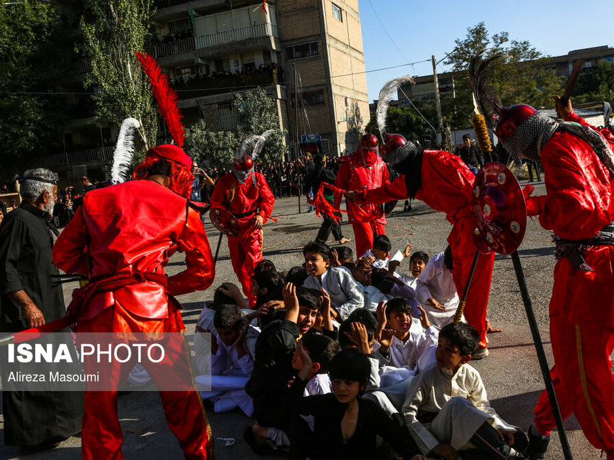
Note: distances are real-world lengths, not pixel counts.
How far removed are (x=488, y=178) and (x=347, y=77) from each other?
107 feet

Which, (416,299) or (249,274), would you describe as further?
(249,274)

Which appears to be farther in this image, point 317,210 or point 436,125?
point 436,125

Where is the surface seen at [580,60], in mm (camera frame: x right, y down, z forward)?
(1474, -916, 2767)

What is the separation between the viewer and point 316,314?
4.21m

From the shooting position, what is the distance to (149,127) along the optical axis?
26387 millimetres

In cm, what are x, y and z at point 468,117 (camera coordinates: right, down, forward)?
(914, -636, 2913)

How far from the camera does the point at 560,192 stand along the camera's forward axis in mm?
2422

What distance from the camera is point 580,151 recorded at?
254 cm

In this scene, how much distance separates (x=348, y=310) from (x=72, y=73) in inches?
1356

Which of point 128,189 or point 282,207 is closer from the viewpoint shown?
point 128,189

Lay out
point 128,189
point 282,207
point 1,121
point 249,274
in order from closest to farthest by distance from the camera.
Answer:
point 128,189
point 249,274
point 282,207
point 1,121

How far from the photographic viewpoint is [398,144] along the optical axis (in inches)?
173

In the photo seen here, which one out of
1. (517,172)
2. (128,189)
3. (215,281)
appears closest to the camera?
(128,189)

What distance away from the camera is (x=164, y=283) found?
2.87 metres

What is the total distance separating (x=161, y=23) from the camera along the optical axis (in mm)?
33066

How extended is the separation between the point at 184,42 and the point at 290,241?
2470 cm

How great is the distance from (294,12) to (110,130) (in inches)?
572

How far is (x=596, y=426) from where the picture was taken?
250 centimetres

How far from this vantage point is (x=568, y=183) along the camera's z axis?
7.99ft

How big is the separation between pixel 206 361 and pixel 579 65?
351cm

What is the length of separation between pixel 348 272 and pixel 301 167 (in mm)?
17276

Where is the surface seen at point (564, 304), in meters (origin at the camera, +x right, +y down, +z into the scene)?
(1.32, 0.38, 2.63)
